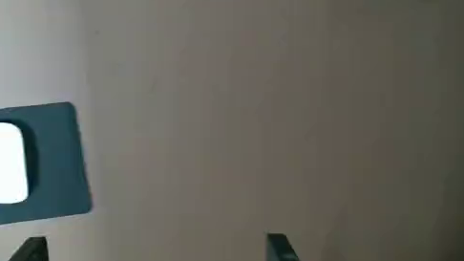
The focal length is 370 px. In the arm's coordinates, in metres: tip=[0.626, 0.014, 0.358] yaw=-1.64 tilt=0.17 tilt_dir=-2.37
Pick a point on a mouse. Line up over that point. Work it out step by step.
Mouse: at (0, 163)
Spot straight below the gripper: (141, 91)
Offset right in the image ≈ -0.185 m
Offset up in the image ≈ -0.087 m
Image right, in the arm's axes = (cos(yaw), sin(yaw)) = (cos(-1.64), sin(-1.64)) = (-0.069, -0.998)
Image up, in the arm's axes = (-sin(yaw), cos(yaw)) = (0.998, -0.069)
Move = offset right × image right + offset up × image up = -0.185 × (-0.069, -0.998) + (-0.087) × (0.998, -0.069) = (-0.074, 0.191) m
New position = tip + move = (0.626, 0.014) + (-0.074, 0.191) = (0.552, 0.205) m
Distance to move = √((-0.074)² + 0.191²) = 0.205 m
Lined up already (within 0.02 m)? 0.205 ≥ 0.02, so no
